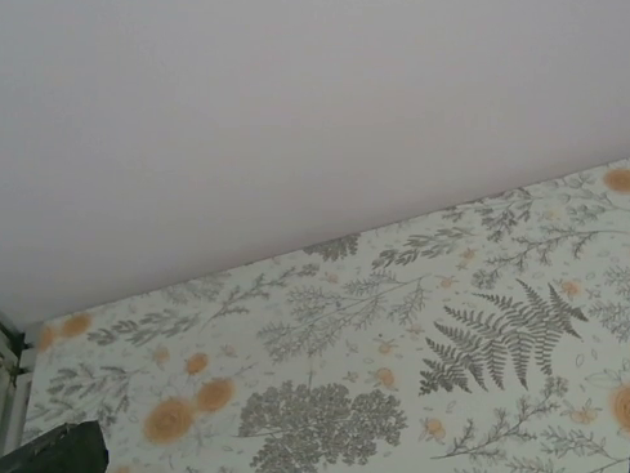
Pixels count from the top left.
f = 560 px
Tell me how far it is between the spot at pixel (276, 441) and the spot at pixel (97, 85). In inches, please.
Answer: Approx. 11.9 in.
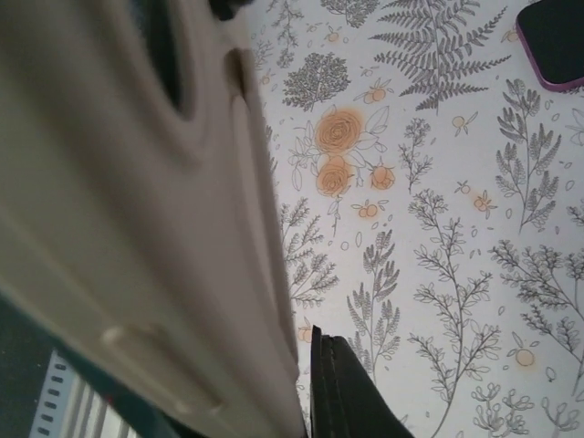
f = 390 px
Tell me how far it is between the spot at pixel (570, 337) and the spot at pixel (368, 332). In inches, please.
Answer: Approx. 4.5 in.
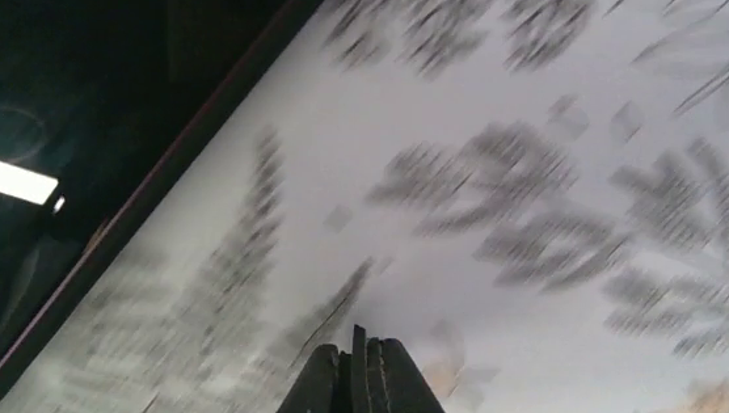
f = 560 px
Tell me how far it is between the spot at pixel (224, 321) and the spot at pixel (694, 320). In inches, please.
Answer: Approx. 3.5 in.
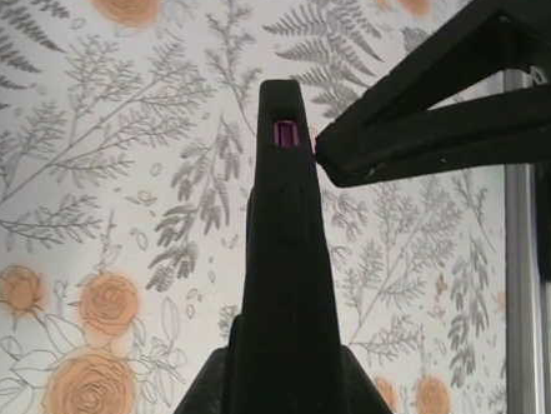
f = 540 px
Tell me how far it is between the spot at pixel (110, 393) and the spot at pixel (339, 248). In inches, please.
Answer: Approx. 6.1 in.
